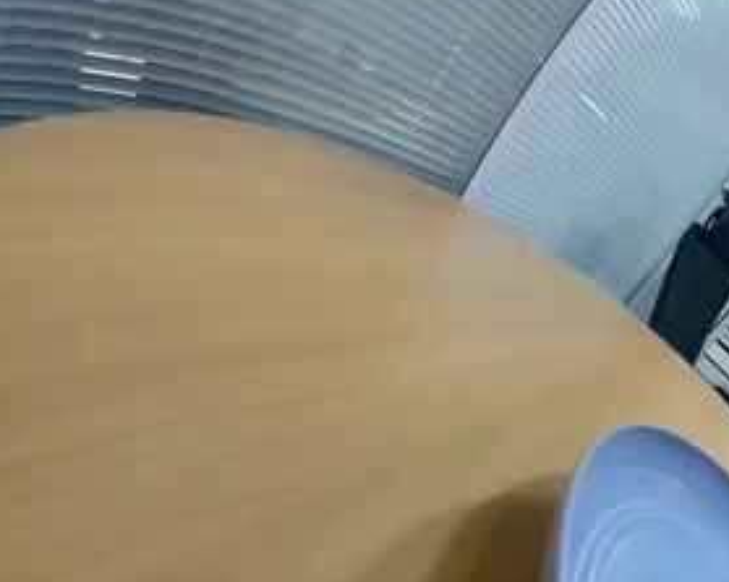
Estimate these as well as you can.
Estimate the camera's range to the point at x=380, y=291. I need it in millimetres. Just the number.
294
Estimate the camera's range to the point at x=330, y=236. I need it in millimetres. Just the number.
346
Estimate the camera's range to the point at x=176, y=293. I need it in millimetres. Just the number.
214
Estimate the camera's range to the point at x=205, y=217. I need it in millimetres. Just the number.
299
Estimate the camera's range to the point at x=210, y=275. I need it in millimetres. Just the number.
238
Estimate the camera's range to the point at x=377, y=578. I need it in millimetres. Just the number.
109
